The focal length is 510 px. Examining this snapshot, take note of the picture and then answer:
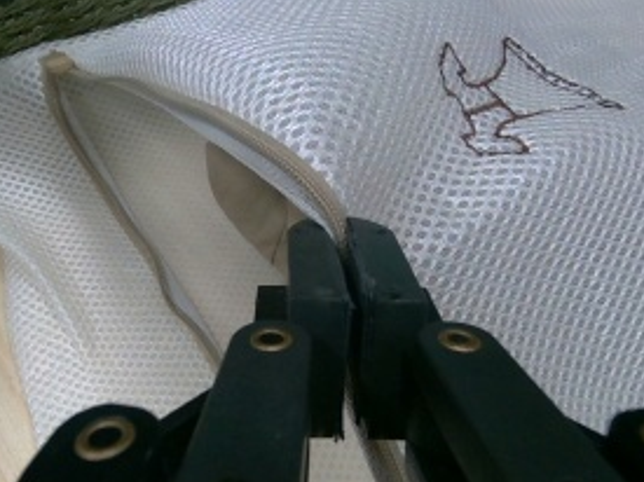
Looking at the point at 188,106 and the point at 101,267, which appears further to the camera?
the point at 101,267

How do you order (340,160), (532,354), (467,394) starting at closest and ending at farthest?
(467,394)
(340,160)
(532,354)

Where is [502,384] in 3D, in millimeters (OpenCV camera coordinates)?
(22, 18, 64)

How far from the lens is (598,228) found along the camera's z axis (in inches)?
7.07

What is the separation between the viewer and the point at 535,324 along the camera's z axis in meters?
0.17

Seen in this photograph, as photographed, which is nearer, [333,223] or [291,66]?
[333,223]

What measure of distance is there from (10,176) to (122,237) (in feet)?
0.18

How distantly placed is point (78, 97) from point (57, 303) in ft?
0.30

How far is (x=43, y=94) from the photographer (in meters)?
0.21

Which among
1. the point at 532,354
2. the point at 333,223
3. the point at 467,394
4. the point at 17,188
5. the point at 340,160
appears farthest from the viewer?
the point at 17,188

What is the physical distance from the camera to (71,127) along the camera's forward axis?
21.7 cm

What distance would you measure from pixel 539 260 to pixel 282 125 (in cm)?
9.7

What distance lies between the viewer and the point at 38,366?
21.4 centimetres

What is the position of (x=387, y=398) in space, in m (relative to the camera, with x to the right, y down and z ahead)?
(0.010, 0.025, 0.081)

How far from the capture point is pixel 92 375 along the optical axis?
0.694ft

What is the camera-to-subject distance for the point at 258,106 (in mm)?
144

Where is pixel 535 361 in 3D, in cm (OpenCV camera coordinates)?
(7.0, 4.0, 17.3)

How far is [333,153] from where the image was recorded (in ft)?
0.47

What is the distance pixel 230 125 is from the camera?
0.450 ft

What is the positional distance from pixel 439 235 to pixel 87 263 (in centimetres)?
15.2

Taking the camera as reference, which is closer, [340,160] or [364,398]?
[364,398]

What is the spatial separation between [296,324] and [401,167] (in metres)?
0.10

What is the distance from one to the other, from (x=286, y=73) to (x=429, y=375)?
0.374 feet
